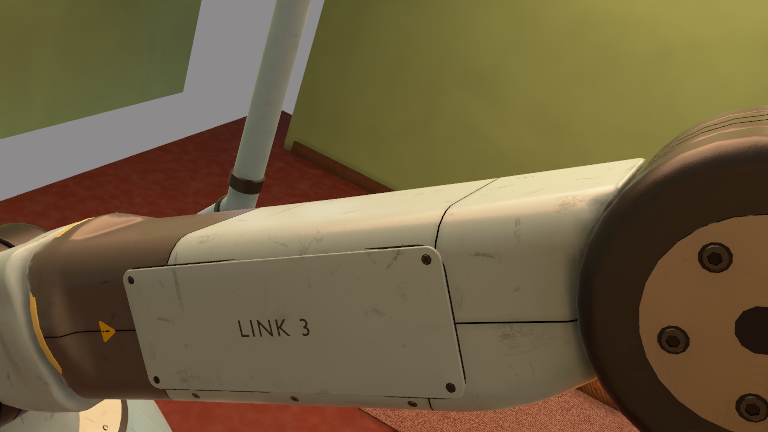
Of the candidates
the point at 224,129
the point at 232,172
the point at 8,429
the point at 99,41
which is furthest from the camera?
the point at 224,129

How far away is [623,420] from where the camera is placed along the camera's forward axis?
7.809 ft

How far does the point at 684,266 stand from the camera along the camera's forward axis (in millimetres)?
220

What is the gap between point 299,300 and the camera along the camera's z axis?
12.08 inches

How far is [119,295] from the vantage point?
1.180 ft

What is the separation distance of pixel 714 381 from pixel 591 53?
8.799 ft

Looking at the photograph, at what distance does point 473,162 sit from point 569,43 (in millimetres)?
622

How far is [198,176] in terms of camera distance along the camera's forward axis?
2904mm

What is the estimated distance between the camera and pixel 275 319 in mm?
315

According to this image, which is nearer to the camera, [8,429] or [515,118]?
[8,429]

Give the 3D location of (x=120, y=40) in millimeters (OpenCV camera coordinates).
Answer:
(-1101, -733, 3011)

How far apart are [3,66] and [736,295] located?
2.78 m

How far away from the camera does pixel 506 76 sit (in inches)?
113.56

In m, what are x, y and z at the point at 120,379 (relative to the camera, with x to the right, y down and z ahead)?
(-0.137, 0.085, 0.374)

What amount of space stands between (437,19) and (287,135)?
91.1 cm

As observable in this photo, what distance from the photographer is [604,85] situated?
2748 mm

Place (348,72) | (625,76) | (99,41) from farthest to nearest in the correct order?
(348,72) > (99,41) > (625,76)

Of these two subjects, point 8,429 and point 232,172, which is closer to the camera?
point 8,429

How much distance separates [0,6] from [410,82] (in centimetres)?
154.1

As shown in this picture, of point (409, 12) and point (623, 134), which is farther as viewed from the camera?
point (409, 12)

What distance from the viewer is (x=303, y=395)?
0.32m

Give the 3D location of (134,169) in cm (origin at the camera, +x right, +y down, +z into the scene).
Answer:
(-96.6, -18.0, 279.1)

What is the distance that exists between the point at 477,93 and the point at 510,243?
2765 mm
